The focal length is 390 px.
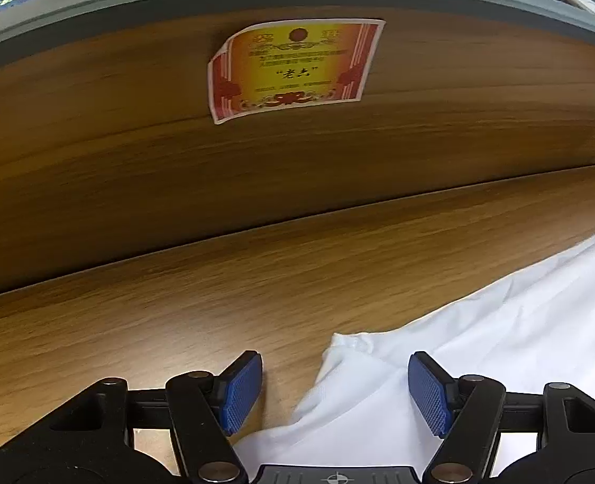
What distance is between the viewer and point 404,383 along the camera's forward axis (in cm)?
15.8

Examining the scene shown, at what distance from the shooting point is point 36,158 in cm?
11.9

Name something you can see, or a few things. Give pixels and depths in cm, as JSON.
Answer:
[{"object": "brown wood-grain desk", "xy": [130, 344], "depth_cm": 16.9}, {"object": "red-and-yellow certificate", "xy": [295, 68], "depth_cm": 12.8}, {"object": "wood-grain back panel", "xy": [78, 170], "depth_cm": 13.3}]

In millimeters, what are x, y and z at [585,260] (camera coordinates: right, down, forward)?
(178, 10, 200)

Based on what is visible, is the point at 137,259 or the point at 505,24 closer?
the point at 505,24

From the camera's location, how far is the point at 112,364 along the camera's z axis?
163mm

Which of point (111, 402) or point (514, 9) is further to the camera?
point (514, 9)

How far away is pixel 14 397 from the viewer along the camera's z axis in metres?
0.15

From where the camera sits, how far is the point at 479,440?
0.06 meters

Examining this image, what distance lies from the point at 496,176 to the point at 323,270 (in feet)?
0.46

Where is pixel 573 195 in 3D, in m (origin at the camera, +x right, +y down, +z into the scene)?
(0.212, -0.038, 0.253)

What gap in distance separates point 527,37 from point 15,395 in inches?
11.45

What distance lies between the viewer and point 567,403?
0.240 ft

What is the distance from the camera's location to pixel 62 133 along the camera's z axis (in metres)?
0.12

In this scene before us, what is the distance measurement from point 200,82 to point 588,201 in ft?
0.97

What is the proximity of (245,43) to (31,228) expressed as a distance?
12.0cm

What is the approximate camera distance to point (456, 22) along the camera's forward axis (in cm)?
12.3

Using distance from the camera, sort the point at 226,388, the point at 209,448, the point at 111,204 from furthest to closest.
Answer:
the point at 111,204
the point at 226,388
the point at 209,448
